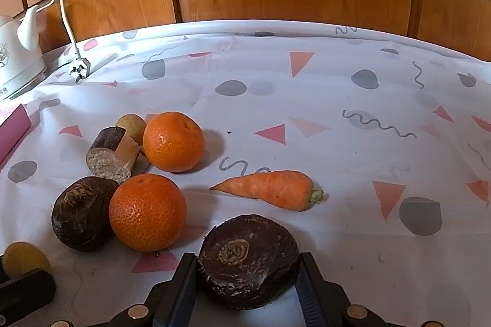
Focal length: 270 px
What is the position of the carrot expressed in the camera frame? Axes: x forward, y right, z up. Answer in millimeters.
(137, 19, -1)
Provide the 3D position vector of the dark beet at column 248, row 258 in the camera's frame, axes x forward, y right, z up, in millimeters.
(105, 1, -28)
